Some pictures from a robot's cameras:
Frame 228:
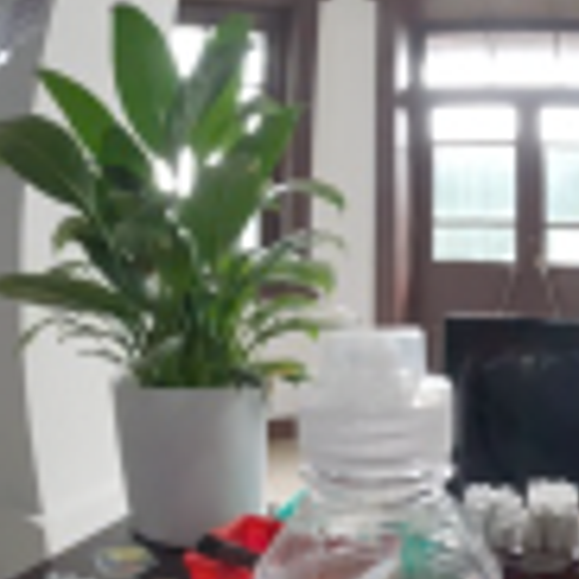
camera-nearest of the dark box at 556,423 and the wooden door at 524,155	the dark box
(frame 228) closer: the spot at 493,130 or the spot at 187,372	the spot at 187,372
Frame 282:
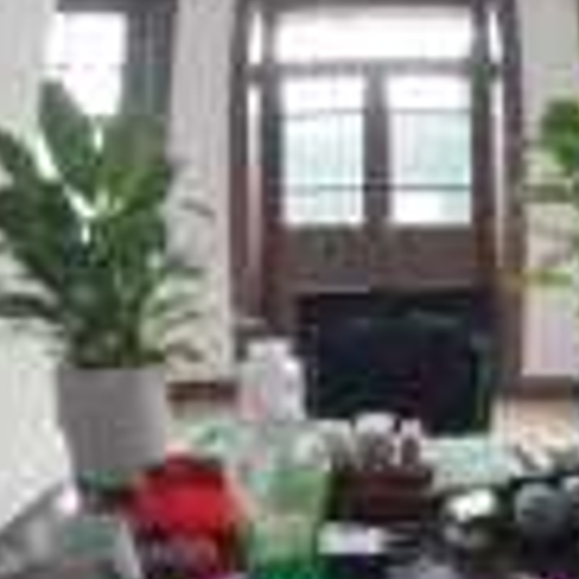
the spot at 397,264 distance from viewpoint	371.3 cm
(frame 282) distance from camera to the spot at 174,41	344.9 cm
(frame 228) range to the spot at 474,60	339.7 cm
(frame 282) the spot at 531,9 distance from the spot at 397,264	199.4 cm
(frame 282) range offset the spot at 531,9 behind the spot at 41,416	153.3 cm
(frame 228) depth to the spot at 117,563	45.1 cm
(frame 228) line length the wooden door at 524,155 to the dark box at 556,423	290.1 cm
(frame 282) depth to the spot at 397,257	370.3 cm
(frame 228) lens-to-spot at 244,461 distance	50.5 cm
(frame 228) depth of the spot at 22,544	111.4 cm
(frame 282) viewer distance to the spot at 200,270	86.5 cm
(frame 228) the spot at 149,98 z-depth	51.7 cm
